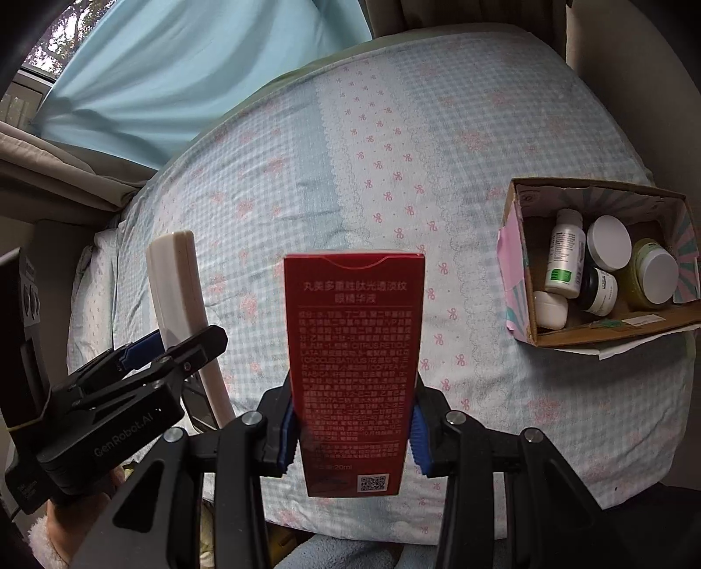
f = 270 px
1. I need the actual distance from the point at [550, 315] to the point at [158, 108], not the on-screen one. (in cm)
127.1 centimetres
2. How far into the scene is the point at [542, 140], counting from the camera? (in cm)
28.5 centimetres
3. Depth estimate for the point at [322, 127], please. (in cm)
44.0 centimetres
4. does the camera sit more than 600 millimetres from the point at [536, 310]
no
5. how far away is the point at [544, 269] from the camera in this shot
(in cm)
27.9 centimetres
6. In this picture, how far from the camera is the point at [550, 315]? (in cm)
25.9 centimetres
